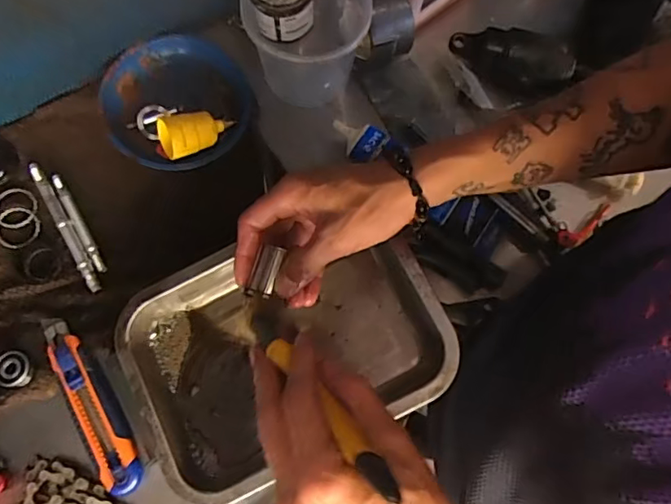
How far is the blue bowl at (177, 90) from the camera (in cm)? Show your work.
Opposite edges: (99, 101), (255, 101)
Physical size across the view ≈ 15.4 cm
Size in pixels = 255 - 99 = 156 px
Focal length ≈ 540 px
Depth = focal length · physical size / size in pixels = 540 · 15.4 / 156 = 53.3 cm
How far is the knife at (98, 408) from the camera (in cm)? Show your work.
Opposite edges: (56, 319), (131, 492)
Physical size across the view ≈ 15.9 cm
Size in pixels = √((131 - 56)² + (492 - 319)²) = 189 px
Depth = focal length · physical size / size in pixels = 540 · 15.9 / 189 = 45.4 cm
